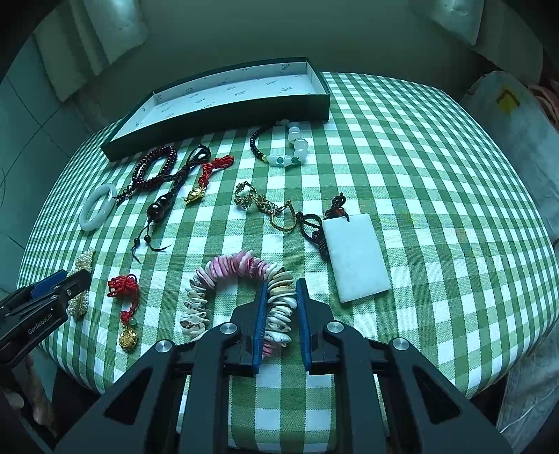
### Could you tell me how far apart point 236,250 and the dark box located at 216,121 really are? No need to be exact.
About 17 cm apart.

### What's the distance from my viewpoint to point 316,117? No need to be exact.
Maybe 22 cm.

### what is distance of the dark box located at 216,121 to the camera
No need to be exact.
22 cm, roughly.

### How far into the scene is point 333,250, counting from the camera? No need to be exact.
Depth: 13 cm.

### In this image, which is closer: point 442,253 or point 389,117?
Point 442,253 is nearer the lens.

### Estimate depth: point 292,300. No need to be exact.
Maybe 11 cm.

